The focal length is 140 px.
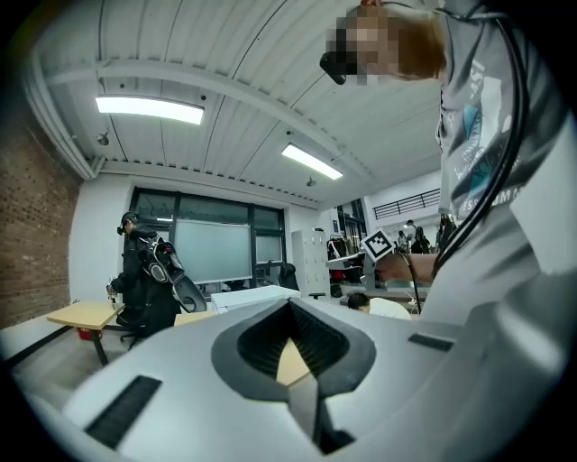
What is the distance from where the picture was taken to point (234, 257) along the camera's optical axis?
9.686 ft

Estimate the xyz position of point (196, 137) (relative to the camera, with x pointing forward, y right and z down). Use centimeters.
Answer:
(152.7, -136.3, -135.1)

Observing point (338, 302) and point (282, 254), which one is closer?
point (338, 302)

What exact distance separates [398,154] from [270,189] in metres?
3.026

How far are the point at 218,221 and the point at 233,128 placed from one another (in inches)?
79.94

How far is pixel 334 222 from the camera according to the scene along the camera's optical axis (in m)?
4.991

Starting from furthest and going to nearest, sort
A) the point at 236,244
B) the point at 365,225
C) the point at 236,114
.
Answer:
the point at 365,225 > the point at 236,244 > the point at 236,114

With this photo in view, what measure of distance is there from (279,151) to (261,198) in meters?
1.415

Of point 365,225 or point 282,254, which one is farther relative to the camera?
point 365,225

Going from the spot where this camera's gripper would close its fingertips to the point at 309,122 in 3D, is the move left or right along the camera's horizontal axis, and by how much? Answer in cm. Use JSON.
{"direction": "right", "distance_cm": 25.8}

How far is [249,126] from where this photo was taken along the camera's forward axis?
1.550 metres

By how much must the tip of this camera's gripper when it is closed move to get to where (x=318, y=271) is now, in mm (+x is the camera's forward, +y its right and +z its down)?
(3250, 735, 997)

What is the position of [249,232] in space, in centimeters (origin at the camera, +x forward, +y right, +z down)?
(329.2, -99.9, 5.5)

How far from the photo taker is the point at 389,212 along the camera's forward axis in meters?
6.079

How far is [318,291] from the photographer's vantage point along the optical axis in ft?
10.635

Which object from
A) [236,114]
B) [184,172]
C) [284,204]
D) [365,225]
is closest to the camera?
[236,114]

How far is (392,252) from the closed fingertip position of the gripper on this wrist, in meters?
0.304

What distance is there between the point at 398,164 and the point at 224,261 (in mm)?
4457

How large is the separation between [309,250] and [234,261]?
70.61 inches

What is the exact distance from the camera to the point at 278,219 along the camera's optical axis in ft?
13.116

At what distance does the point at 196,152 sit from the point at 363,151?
290.0 cm

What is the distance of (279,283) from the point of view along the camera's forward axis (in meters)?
1.640

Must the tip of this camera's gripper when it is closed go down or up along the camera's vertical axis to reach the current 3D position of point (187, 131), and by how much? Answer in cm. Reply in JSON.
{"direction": "up", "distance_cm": 142.7}

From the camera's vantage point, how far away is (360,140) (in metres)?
1.850

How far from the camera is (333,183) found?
3.339 metres

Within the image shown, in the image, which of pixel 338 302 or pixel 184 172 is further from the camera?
pixel 338 302

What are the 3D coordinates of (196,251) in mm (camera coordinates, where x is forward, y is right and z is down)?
(2453, -1913, 433)
